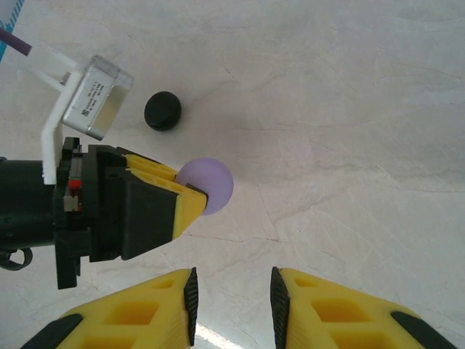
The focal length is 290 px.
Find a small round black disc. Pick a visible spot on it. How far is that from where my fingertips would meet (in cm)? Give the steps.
Where the fingertips would meet: at (233, 283), depth ≈ 9.3 cm
Small round black disc: at (162, 112), depth ≈ 34.0 cm
Ahead = object depth - fingertip depth = 34.0 - 9.3 = 24.7 cm
Right of the fingertips ≈ -8.1 cm
Down from the fingertips ≈ -11.0 cm
Total distance = √(ahead² + right² + down²) = √(24.7² + (-8.1)² + (-11.0)²) = 28.2 cm
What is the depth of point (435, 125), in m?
0.240
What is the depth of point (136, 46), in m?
0.410
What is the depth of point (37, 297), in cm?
38.9
